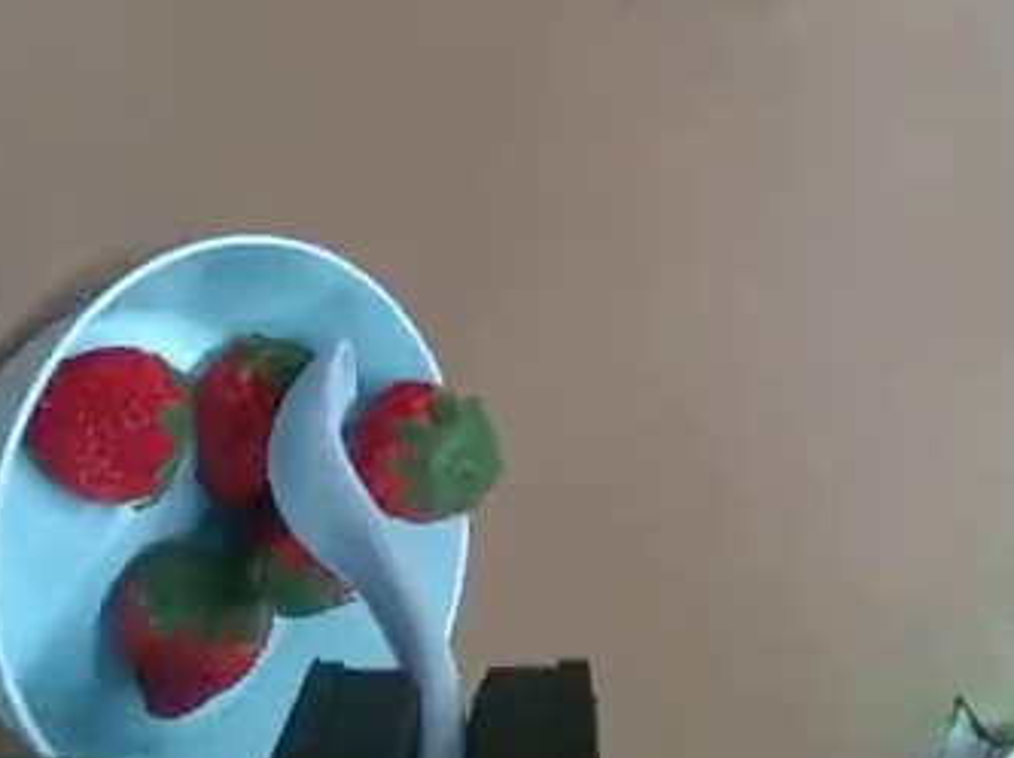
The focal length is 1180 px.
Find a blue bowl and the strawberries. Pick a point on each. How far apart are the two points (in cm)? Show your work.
Blue bowl: at (28, 567), depth ≈ 24.1 cm
Strawberries: at (427, 455), depth ≈ 25.7 cm
Gap in the image plane ≈ 8.4 cm
Depth gap = 25.7 − 24.1 = 1.6 cm
Total distance = √(gap in the image plane² + depth gap²) = √(8.4² + 1.6²) = 8.6 cm
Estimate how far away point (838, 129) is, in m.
0.491
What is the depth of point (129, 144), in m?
0.264
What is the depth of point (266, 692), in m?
0.270
